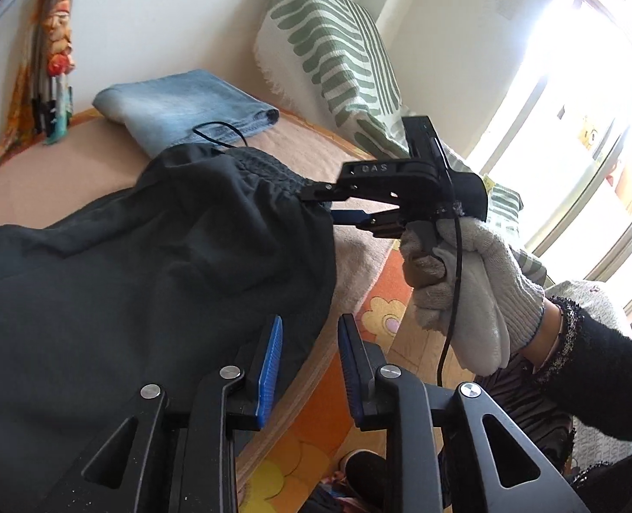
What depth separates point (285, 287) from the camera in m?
0.23

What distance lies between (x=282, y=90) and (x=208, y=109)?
27.7 cm

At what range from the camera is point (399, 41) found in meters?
0.92

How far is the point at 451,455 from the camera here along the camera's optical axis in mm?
53

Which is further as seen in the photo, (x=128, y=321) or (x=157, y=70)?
(x=157, y=70)

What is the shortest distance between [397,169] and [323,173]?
246mm

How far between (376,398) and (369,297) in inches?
9.00

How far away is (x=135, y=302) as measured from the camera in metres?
0.18

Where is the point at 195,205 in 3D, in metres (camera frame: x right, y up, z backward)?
(-0.121, 0.051, -0.242)

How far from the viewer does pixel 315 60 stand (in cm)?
51.7

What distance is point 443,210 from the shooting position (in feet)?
0.59

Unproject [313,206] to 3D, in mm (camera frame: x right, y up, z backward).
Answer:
(-3, 48, -249)

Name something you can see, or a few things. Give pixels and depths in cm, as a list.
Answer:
- green striped cushion (337, 60): 51.9 cm

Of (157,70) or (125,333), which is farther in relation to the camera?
(157,70)

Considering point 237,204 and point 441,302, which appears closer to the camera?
point 441,302

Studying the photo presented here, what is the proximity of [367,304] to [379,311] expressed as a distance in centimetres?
1.8

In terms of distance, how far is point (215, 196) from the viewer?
0.24 m

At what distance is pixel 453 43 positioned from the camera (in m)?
0.80
